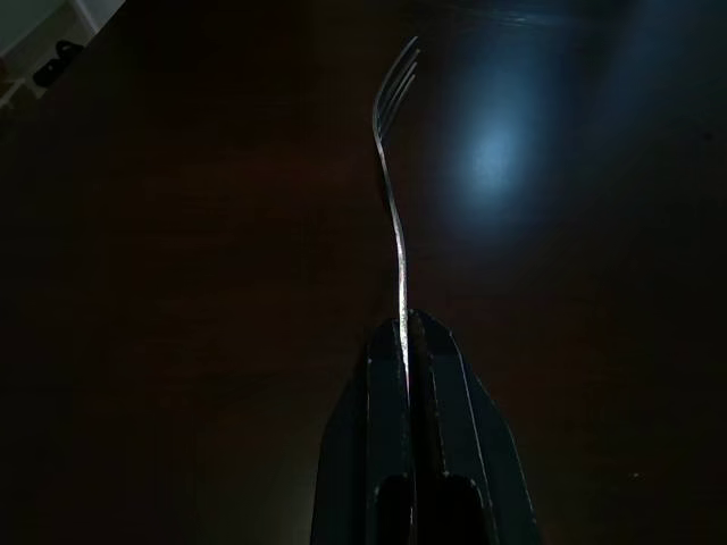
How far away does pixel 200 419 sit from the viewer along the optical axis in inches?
6.71

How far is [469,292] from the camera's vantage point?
0.666 feet

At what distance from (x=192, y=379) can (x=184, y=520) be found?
5.0 cm

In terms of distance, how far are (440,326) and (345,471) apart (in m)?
0.039

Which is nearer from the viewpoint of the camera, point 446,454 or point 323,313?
point 446,454

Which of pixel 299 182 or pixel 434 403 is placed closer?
pixel 434 403

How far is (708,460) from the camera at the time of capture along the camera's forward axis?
16.4cm

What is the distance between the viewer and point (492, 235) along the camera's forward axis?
0.223 metres

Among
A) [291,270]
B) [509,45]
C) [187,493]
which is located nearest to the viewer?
[187,493]

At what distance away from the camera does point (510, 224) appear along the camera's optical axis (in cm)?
22.9

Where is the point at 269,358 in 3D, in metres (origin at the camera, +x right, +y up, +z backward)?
(-0.041, -0.034, -0.186)

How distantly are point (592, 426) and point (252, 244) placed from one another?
162 mm

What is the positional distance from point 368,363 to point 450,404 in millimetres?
17

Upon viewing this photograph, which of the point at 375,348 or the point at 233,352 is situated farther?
the point at 233,352

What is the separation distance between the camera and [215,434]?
0.167m

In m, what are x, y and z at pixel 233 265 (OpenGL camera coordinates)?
(-0.064, 0.004, -0.214)

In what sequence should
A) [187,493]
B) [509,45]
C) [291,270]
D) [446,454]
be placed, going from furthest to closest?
[509,45]
[291,270]
[187,493]
[446,454]

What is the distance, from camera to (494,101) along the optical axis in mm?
300

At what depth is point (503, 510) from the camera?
0.203 ft

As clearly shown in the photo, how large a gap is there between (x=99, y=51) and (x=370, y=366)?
381 millimetres

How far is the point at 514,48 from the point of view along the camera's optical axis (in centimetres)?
34.4

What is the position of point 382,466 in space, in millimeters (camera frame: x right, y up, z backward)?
(1, -28, -67)

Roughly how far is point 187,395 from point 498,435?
13.9 centimetres
